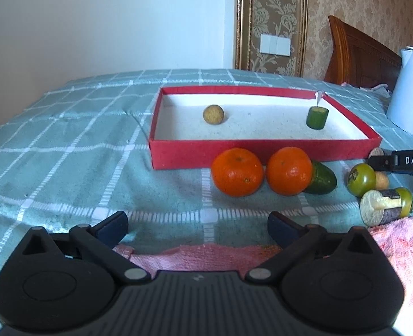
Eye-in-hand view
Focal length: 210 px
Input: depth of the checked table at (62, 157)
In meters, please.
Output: Roughly 0.219 meters
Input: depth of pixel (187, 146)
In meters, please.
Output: Roughly 0.191 meters
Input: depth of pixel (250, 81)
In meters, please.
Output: Roughly 0.527 meters
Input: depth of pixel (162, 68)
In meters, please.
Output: Roughly 0.820 meters
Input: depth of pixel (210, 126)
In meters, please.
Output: Roughly 0.286 meters
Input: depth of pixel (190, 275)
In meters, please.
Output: Roughly 0.061 meters
